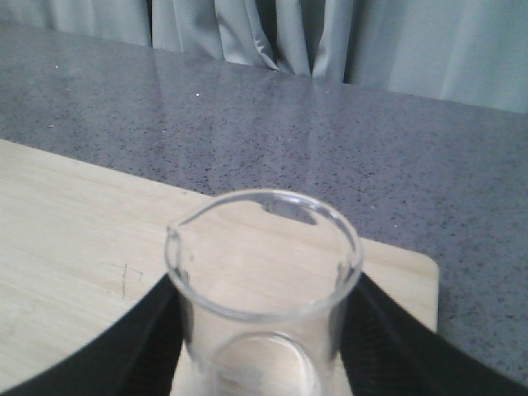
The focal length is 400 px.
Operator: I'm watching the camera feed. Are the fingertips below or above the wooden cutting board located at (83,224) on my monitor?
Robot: Below
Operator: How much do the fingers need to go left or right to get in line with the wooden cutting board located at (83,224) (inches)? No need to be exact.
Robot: Left 4 inches
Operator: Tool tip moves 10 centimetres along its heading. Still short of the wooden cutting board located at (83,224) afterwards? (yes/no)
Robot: No
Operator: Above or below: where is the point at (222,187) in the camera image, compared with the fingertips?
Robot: Above
